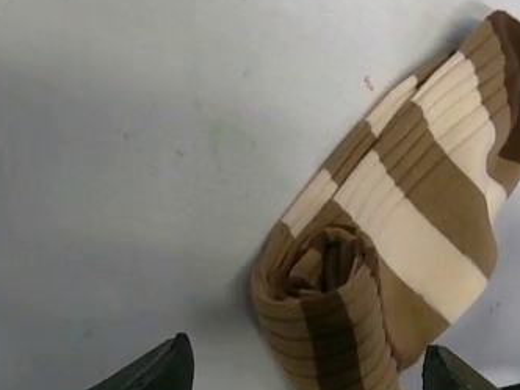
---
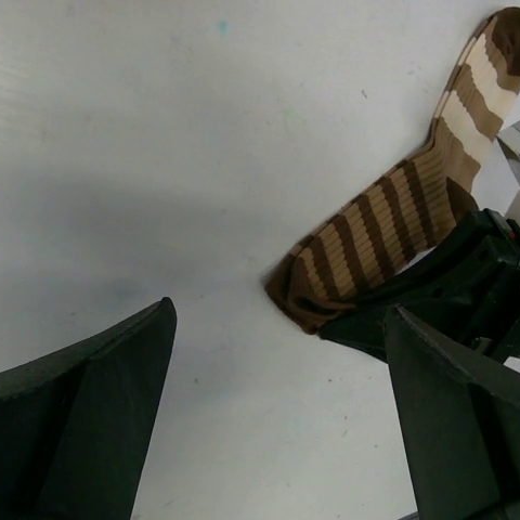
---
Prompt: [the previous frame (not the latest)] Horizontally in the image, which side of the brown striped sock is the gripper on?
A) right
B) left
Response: B)

